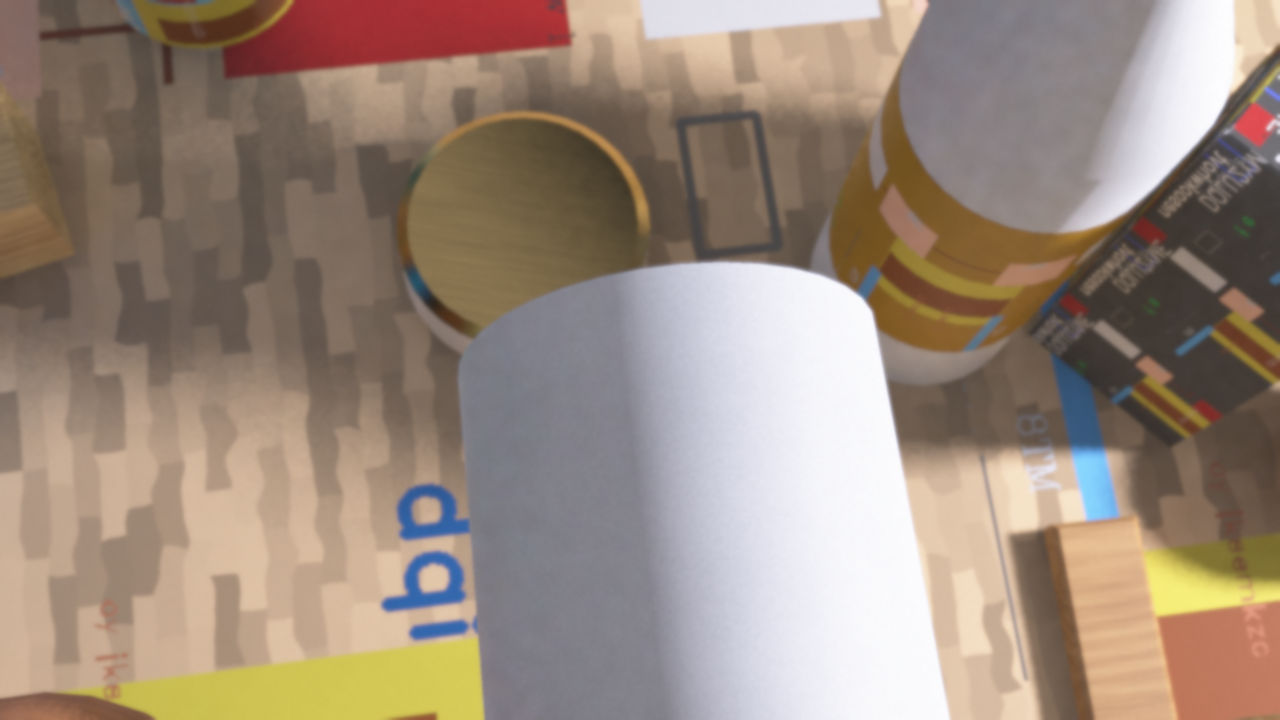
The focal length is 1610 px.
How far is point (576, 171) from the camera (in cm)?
54.2
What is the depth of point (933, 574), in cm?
54.6
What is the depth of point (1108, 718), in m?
0.524
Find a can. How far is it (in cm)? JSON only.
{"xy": [514, 219], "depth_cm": 53.6}
